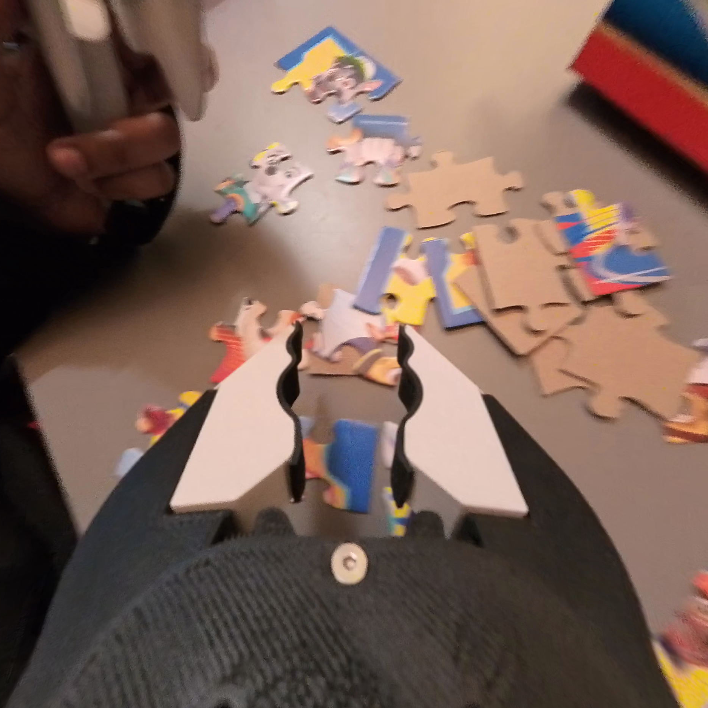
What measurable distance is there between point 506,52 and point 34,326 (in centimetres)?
40.1

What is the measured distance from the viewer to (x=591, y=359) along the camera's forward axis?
171 millimetres

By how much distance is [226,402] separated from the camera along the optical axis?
8.7 centimetres

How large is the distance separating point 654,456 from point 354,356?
165mm

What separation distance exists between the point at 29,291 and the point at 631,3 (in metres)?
0.401

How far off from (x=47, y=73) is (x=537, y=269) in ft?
0.871

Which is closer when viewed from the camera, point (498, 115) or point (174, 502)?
point (174, 502)

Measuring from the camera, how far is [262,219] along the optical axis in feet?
0.704

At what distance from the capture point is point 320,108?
0.768 feet

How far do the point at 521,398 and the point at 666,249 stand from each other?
128mm

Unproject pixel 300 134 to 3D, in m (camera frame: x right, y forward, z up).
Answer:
(-0.041, 0.230, 0.167)

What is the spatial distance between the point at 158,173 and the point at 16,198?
0.238ft

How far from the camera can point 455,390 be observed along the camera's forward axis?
93 mm

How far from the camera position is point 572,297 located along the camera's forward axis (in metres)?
0.182

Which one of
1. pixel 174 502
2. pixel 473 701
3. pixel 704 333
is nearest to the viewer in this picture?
pixel 473 701

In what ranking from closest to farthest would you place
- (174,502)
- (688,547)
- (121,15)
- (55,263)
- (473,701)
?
(473,701) < (174,502) < (121,15) < (688,547) < (55,263)

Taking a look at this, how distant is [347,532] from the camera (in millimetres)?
162

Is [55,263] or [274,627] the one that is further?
[55,263]

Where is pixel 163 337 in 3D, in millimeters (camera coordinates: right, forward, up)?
(-125, 199, 11)

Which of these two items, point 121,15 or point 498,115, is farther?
point 498,115

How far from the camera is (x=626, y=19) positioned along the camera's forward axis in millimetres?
173

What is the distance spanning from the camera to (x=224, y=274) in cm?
20.7

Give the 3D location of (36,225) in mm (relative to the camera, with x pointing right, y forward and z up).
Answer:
(-179, 170, 73)
